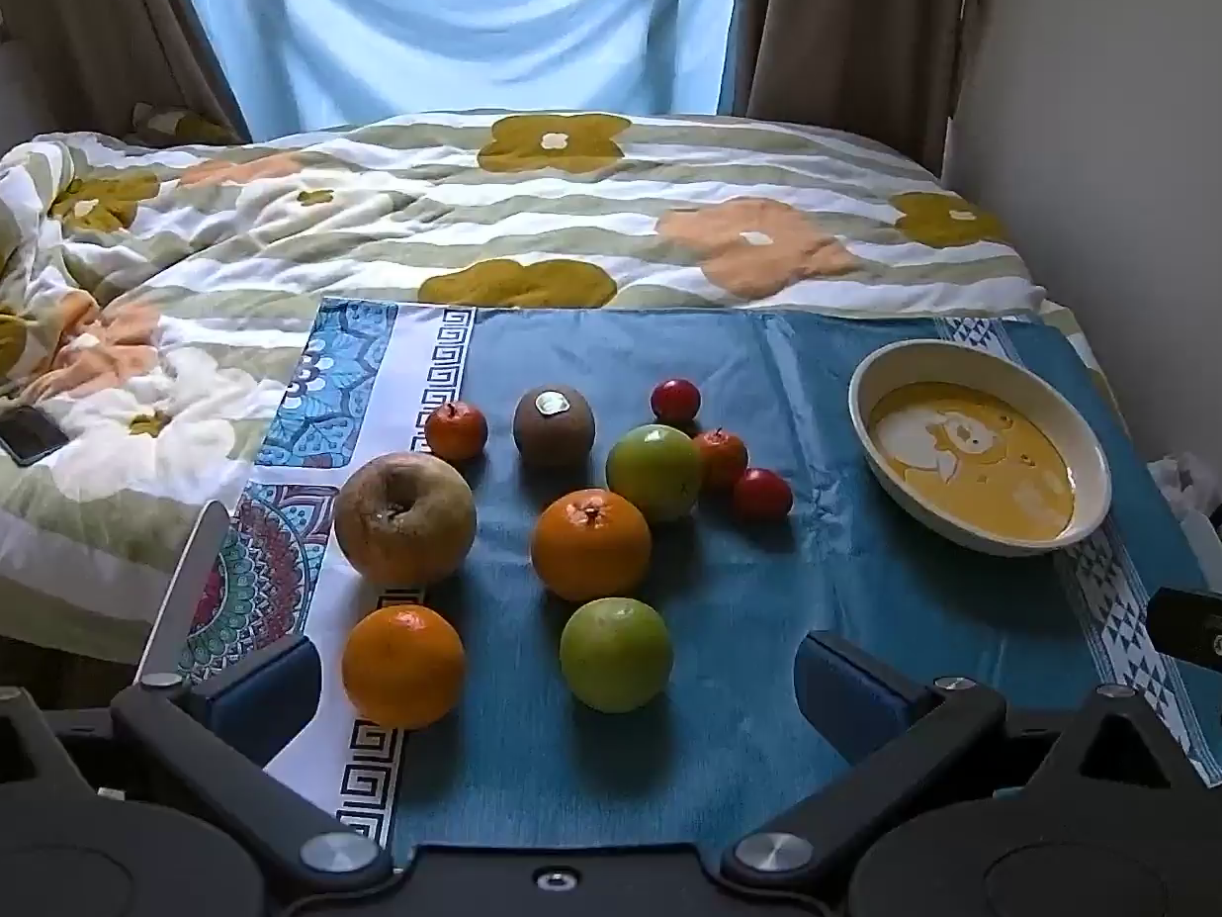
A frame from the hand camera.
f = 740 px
Question: Toward the green apple: must the blue cloth at x=819, y=580 shift left or right in the frame?
Answer: left

Question: The kiwi is the goal; which way does the dark phone move relative to the camera: farther or closer?
Answer: closer

Question: Is the green apple too wide to fit in a gripper that opens to 3 in?
Answer: nope

Question: Which way, left or right, should the dark phone be dragged across the image to reach the small orange-red fruit at x=721, y=459?
Answer: right

Question: Which way across the photo must the dark phone be dragged so that it reaches the small tangerine? Answer right or left.
Answer: right

Question: To get the blue cloth at x=819, y=580 onto the kiwi, is the required image direction down or up?
Answer: up

Question: The kiwi is fixed in place; which horizontal direction should the dark phone be shifted to reach it?
Answer: right

Question: To reach where the dark phone sits, must the small red fruit at x=760, y=495 move closer to the camera or farther from the camera?
Answer: farther

